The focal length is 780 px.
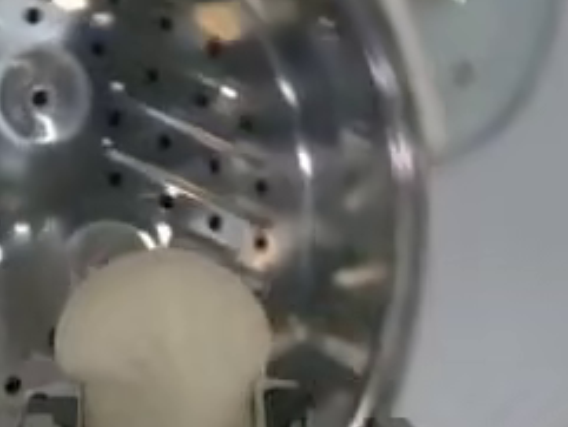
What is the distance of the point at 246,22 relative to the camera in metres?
0.333

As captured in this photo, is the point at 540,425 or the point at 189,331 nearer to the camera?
the point at 189,331

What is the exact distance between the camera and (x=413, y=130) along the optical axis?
0.976 ft

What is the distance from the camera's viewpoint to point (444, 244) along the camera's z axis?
0.576 metres

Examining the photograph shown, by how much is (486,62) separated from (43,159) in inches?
15.56

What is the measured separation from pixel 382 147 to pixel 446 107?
0.295 m

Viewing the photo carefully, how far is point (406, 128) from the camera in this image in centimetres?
29.7

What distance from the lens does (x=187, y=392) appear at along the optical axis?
225 millimetres

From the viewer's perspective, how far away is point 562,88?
638mm

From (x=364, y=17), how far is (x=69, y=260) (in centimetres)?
14.4

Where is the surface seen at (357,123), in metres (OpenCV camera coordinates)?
(0.027, -0.034, 0.313)

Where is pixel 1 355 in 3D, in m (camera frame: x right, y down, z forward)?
(-0.108, 0.055, 0.286)

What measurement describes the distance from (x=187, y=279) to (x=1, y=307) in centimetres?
9.7

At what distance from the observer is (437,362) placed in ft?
1.865

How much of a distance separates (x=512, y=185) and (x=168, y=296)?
0.430 m

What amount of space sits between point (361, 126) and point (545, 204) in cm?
35.5

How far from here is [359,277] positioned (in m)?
0.311

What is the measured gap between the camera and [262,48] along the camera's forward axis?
0.336 meters

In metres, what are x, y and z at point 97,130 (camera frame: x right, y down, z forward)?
(-0.075, -0.033, 0.309)

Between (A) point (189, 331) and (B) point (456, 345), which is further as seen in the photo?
(B) point (456, 345)
